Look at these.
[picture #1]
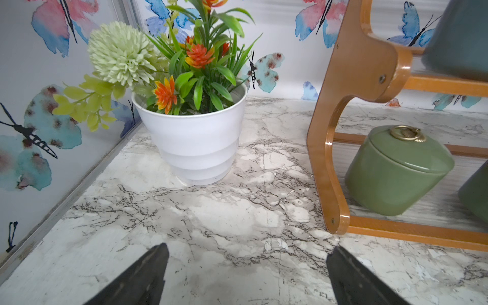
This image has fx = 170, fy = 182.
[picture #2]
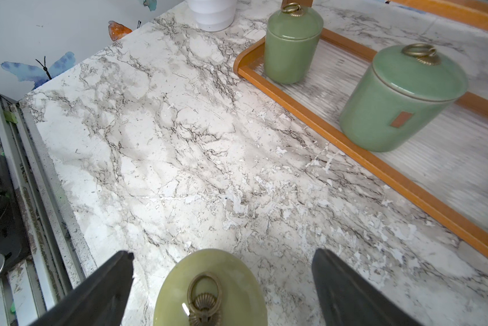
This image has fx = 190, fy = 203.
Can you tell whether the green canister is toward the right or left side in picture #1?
right
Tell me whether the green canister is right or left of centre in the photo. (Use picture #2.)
right
